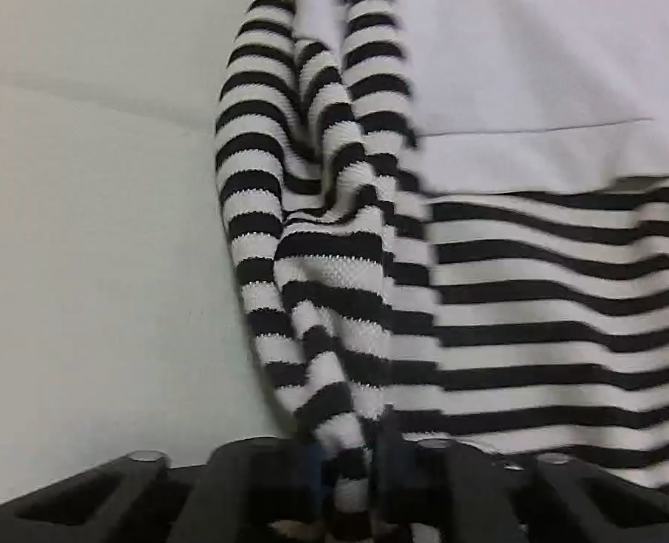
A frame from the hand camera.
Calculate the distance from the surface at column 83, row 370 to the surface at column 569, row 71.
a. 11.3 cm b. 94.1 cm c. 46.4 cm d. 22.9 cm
d.
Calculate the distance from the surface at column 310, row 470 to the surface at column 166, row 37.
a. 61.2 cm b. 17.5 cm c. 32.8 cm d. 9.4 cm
b.
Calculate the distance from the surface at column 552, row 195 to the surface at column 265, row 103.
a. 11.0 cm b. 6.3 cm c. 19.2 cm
a.
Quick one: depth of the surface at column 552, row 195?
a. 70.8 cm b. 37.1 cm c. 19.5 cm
c.
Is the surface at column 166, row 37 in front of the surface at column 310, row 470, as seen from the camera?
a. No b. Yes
a.
